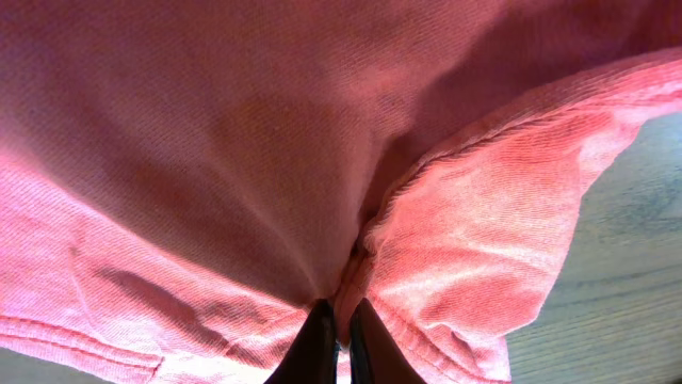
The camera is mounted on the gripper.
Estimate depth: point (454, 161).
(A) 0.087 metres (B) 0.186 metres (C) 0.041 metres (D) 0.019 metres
A

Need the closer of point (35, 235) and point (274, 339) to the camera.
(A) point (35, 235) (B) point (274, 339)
A

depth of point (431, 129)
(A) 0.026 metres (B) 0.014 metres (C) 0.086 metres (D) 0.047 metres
C

